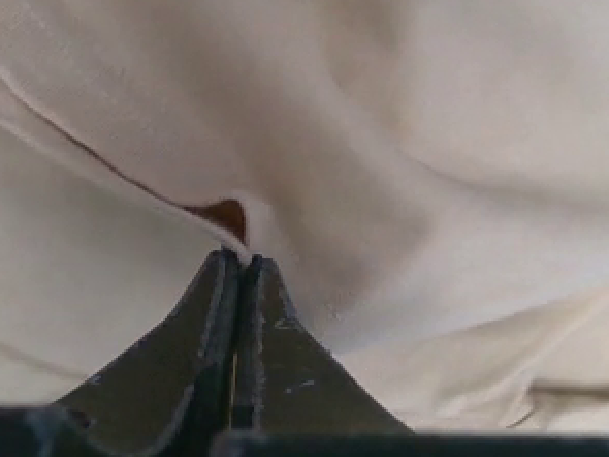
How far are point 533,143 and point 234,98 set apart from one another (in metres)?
0.079

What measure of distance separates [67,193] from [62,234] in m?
0.011

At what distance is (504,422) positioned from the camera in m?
0.281

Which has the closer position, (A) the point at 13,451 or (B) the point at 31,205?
(A) the point at 13,451

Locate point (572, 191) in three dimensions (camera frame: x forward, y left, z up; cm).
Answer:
(20.9, -6.9, 1.0)

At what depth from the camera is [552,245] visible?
0.680ft

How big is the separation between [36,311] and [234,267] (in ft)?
0.288

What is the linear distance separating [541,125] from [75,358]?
135mm

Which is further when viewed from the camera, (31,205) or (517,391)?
(517,391)

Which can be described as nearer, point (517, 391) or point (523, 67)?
point (523, 67)

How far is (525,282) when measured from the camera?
0.208 metres

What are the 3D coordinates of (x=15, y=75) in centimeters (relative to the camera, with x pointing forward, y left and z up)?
(15.5, 5.7, 3.0)

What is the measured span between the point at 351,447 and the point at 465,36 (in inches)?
6.55

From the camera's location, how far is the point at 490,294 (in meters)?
0.205

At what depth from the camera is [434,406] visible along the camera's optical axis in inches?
10.52

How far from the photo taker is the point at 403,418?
0.891ft

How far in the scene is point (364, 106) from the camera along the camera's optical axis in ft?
0.612

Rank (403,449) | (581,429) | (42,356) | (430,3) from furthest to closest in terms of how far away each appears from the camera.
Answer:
(581,429) → (42,356) → (430,3) → (403,449)

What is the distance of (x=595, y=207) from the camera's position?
21.2 cm

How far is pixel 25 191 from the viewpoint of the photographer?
18.6 cm

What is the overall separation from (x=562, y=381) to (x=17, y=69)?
0.227 meters

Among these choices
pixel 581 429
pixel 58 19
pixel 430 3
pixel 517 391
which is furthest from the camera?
pixel 581 429

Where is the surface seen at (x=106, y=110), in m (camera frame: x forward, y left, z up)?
(0.163, 0.040, 0.024)
